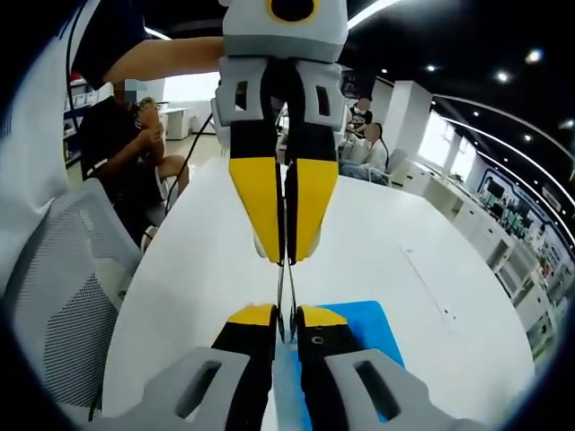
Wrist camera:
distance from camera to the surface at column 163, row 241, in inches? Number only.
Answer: 11.4
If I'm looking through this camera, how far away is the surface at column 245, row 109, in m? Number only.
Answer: 0.085
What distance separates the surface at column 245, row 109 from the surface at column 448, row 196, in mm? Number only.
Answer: 3300
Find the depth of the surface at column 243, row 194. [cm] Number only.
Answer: 7.7
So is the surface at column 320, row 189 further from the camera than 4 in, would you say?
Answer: no
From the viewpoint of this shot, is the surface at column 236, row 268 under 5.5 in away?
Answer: no
